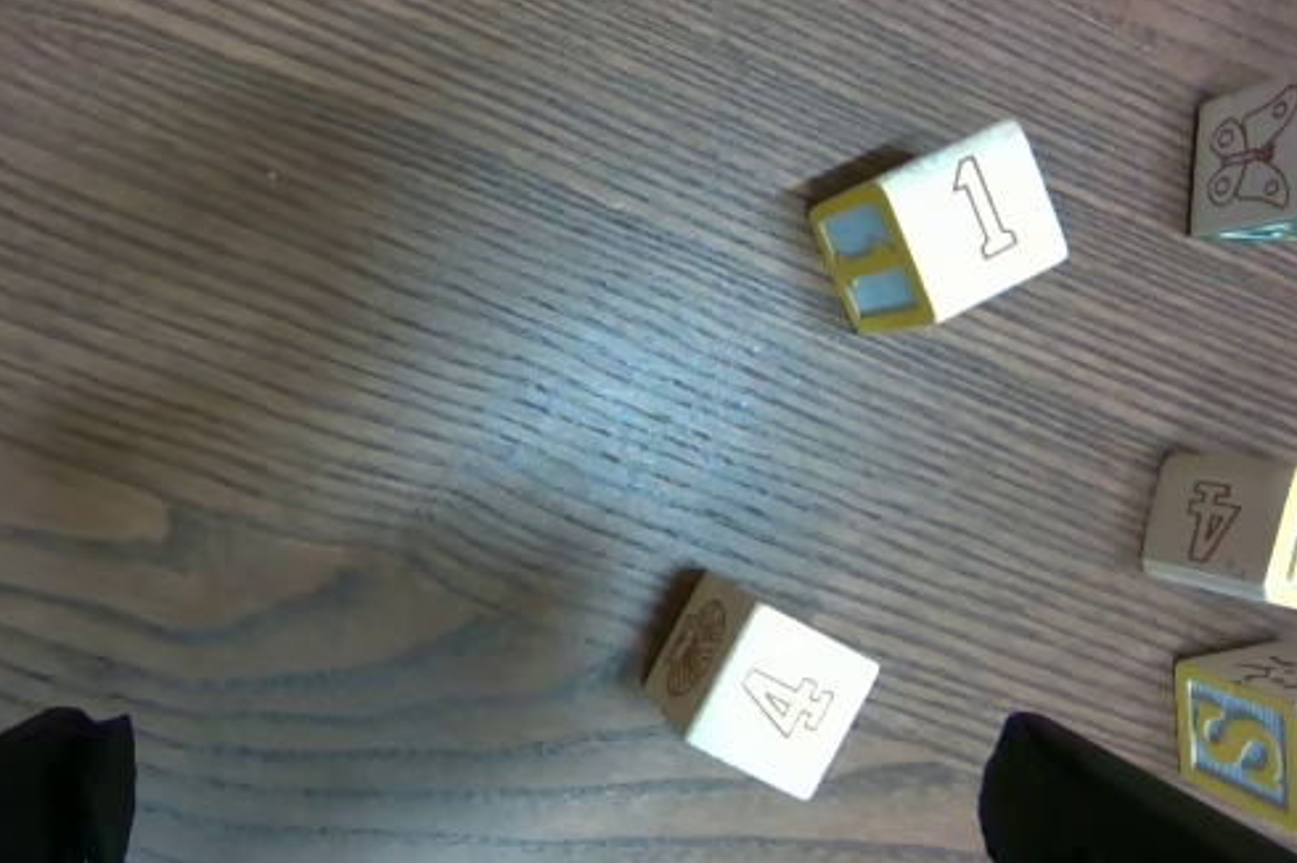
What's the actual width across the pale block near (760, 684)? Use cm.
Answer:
3.8cm
